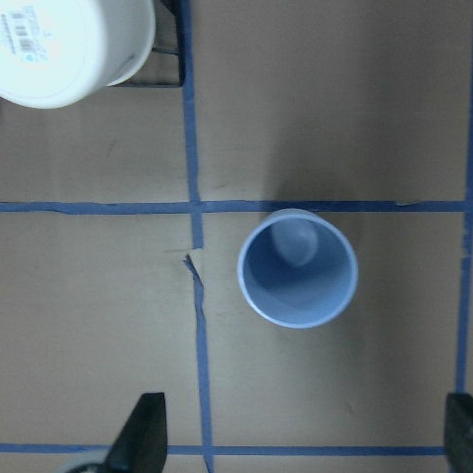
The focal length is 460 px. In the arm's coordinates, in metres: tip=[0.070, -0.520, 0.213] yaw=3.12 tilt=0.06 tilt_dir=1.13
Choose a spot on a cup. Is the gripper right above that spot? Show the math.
Cup: pixel (298, 268)
Spot straight below the gripper: (287, 263)
Gap right in the picture: about 0.008 m
Gap up in the picture: about -0.004 m
Picture right, in the arm's axes = (cos(yaw), sin(yaw)) = (cos(3.12), sin(3.12)) = (-1.000, 0.022)
Picture up, in the arm's axes = (-sin(yaw), cos(yaw)) = (-0.022, -1.000)
Move = gap right * picture right + gap up * picture up = 0.008 * (-1.000, 0.022) + (-0.004) * (-0.022, -1.000) = (-0.008, 0.004) m
Goal = tip + move = (0.070, -0.520) + (-0.008, 0.004) = (0.062, -0.516) m
Length of the move = sqrt((-0.008)^2 + 0.004^2) = 0.009 m
Lined up (within 0.02 m)? 0.009 < 0.02, so yes
